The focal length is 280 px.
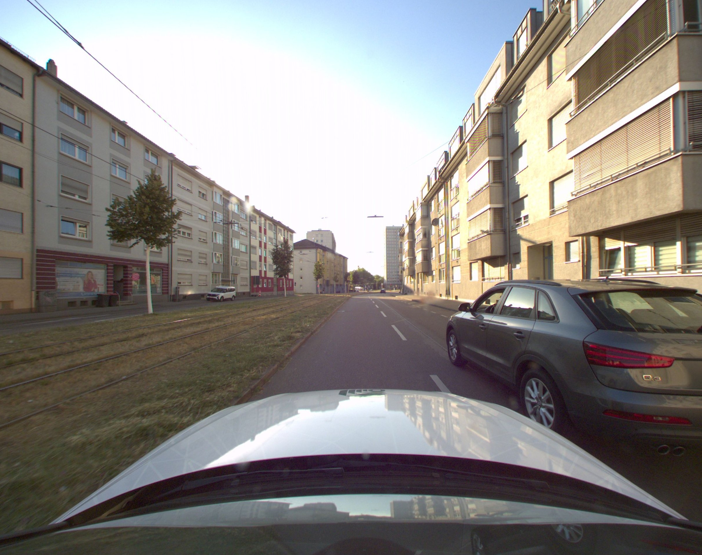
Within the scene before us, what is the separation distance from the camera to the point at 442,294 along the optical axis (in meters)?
29.1

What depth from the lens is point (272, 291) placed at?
195 ft

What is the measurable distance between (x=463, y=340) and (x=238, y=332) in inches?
294

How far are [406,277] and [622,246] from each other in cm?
4381

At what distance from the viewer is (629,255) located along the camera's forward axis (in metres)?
8.66

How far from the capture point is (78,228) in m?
21.5

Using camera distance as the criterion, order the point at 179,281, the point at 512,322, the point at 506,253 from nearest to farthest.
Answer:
1. the point at 512,322
2. the point at 506,253
3. the point at 179,281

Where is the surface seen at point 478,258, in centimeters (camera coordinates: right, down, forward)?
(804, -119, 1765)

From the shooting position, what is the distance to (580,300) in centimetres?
249

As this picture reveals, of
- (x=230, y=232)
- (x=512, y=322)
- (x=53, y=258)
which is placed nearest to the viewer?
(x=512, y=322)

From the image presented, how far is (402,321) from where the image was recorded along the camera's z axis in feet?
38.9

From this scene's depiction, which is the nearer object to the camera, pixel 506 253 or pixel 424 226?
pixel 506 253

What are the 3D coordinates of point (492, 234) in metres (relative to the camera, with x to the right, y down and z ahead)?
(8.09, -2.38, 15.91)

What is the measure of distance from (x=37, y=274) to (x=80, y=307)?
137 inches

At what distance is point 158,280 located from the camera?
99.9 feet

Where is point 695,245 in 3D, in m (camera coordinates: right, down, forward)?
(8.67, -0.79, 6.90)

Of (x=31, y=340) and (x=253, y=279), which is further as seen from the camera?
(x=253, y=279)

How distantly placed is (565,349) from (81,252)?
2918 cm

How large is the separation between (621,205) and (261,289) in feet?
174

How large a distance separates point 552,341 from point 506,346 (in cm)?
82

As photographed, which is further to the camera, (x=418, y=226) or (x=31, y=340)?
(x=418, y=226)

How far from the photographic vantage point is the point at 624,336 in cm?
198

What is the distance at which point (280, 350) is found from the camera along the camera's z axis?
6.26 meters
